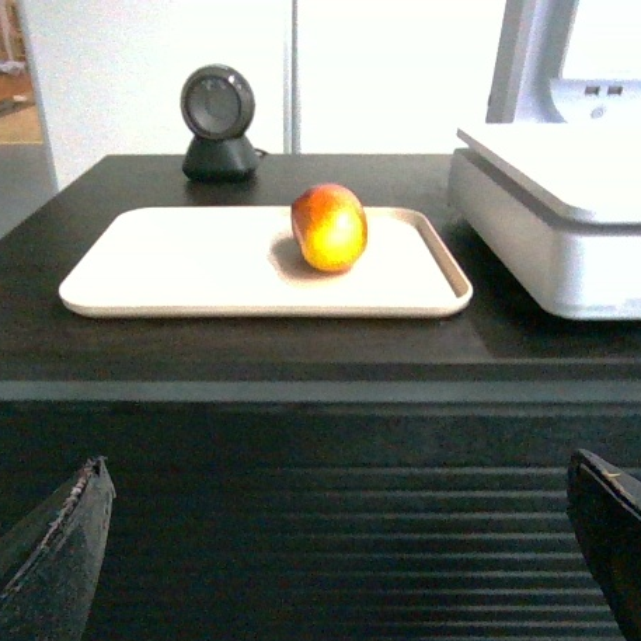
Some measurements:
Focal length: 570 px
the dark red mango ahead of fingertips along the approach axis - 0.351 metres.
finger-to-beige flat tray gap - 0.400 metres.
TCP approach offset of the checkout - 0.238 metres.
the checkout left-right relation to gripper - Left.
